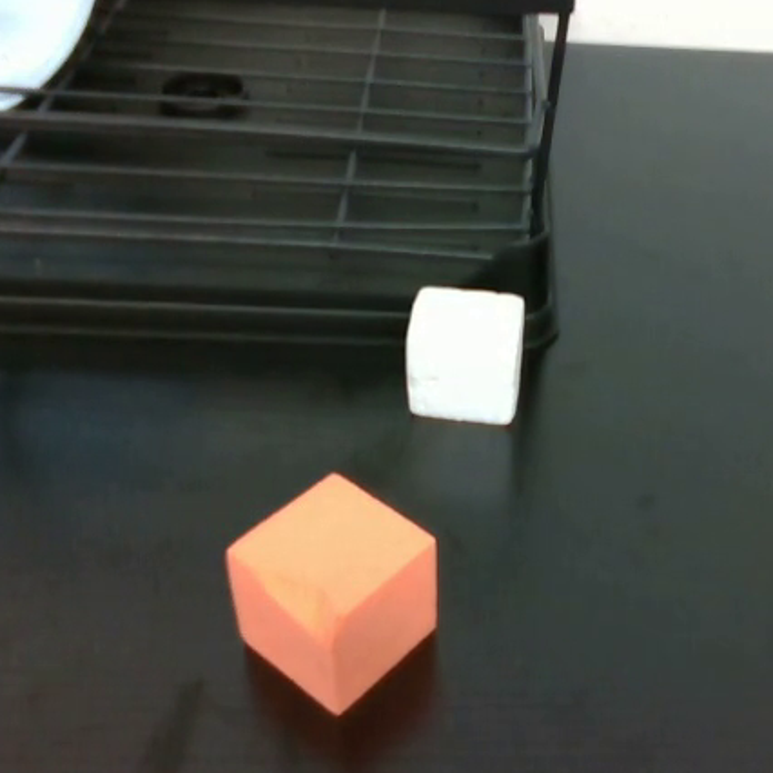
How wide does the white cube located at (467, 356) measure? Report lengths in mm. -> 40mm
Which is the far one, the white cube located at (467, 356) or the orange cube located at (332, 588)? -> the white cube
